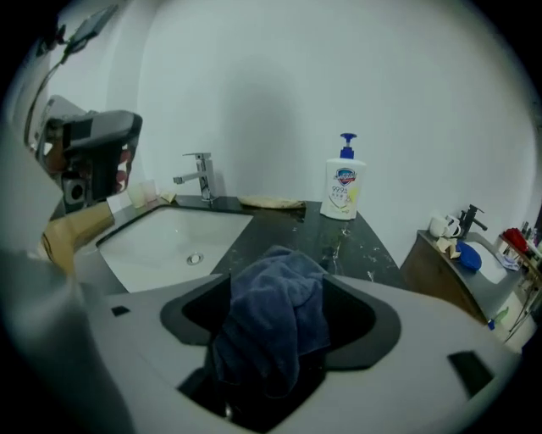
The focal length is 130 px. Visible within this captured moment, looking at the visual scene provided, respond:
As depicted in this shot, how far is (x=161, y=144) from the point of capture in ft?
1.522

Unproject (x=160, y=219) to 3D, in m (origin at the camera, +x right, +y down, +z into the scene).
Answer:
(-0.368, 0.018, 0.343)

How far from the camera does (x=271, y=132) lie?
1.237 ft

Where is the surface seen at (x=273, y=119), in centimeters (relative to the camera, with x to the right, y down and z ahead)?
(0.6, -30.8, 35.6)

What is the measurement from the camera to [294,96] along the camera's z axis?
12.30 inches

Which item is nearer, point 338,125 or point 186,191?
point 338,125

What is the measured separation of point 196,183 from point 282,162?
381 millimetres

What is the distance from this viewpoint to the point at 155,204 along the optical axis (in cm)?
43.8

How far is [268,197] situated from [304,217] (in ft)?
0.433

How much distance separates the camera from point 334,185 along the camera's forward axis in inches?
10.98

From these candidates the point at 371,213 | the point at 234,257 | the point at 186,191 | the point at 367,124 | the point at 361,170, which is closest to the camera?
the point at 234,257

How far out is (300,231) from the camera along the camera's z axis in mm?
264

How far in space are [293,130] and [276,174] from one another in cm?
15.4

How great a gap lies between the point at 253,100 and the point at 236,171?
258 mm

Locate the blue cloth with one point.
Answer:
[271, 331]

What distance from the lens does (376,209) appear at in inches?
16.05

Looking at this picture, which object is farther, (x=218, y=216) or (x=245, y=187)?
(x=245, y=187)

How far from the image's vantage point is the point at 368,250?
0.195 m
